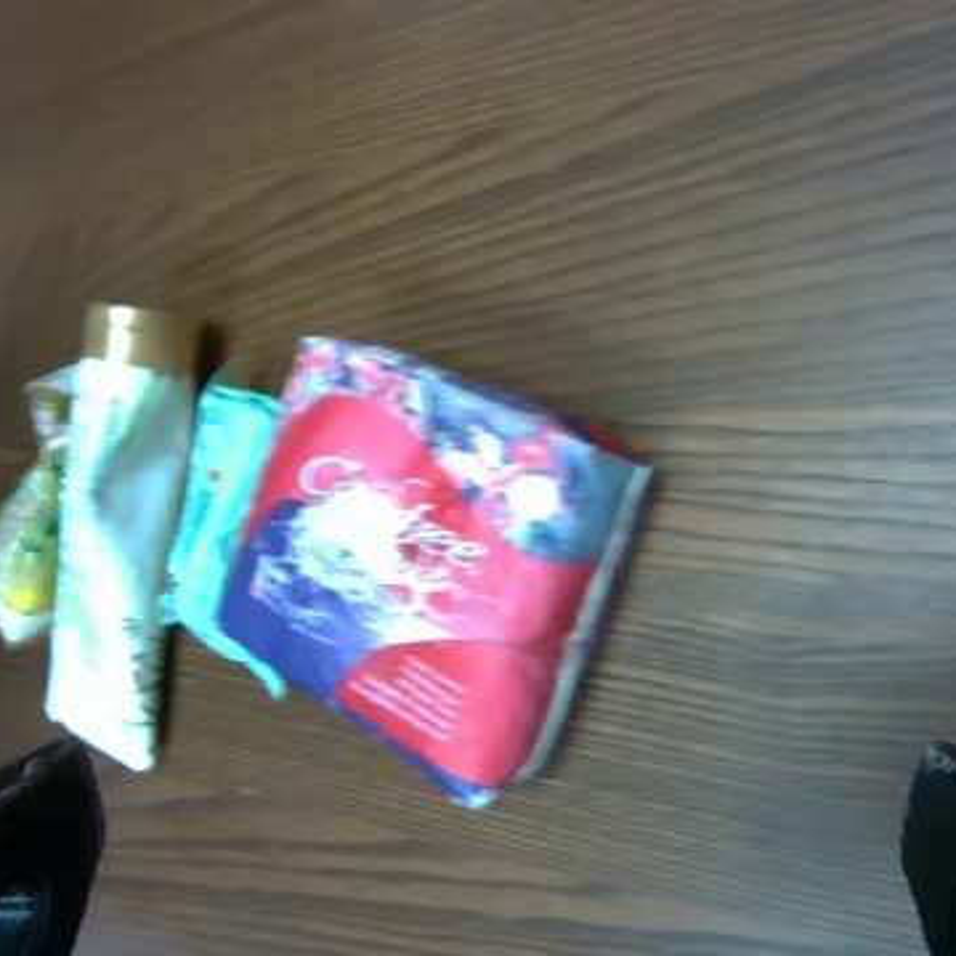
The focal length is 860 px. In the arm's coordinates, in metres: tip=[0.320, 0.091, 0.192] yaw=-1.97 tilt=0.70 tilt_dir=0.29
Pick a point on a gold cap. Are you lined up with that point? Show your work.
Gold cap: at (136, 335)
Spot straight below the gripper: (799, 638)
Error right in the image ≈ -0.267 m
Error up in the image ≈ 0.119 m
Image right, in the arm's axes = (cos(yaw), sin(yaw)) = (cos(-1.97), sin(-1.97)) = (-0.389, -0.921)
Image up, in the arm's axes = (-sin(yaw), cos(yaw)) = (0.921, -0.389)
Move = error right × image right + error up × image up = -0.267 × (-0.389, -0.921) + 0.119 × (0.921, -0.389) = (0.213, 0.200) m
Target = tip + move = (0.320, 0.091) + (0.213, 0.200) = (0.533, 0.291) m
Distance to move = √(0.213² + 0.200²) = 0.292 m
Lined up (within 0.02 m)? 0.292 ≥ 0.02, so no
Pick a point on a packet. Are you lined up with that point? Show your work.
Packet: at (447, 503)
Spot straight below the gripper: (799, 638)
Error right in the image ≈ -0.098 m
Error up in the image ≈ 0.042 m
Image right, in the arm's axes = (cos(yaw), sin(yaw)) = (cos(-1.97), sin(-1.97)) = (-0.389, -0.921)
Image up, in the arm's axes = (-sin(yaw), cos(yaw)) = (0.921, -0.389)
Move = error right × image right + error up × image up = -0.098 × (-0.389, -0.921) + 0.042 × (0.921, -0.389) = (0.077, 0.074) m
Target = tip + move = (0.320, 0.091) + (0.077, 0.074) = (0.397, 0.165) m
Distance to move = √(0.077² + 0.074²) = 0.107 m
Lined up (within 0.02 m)? 0.107 ≥ 0.02, so no
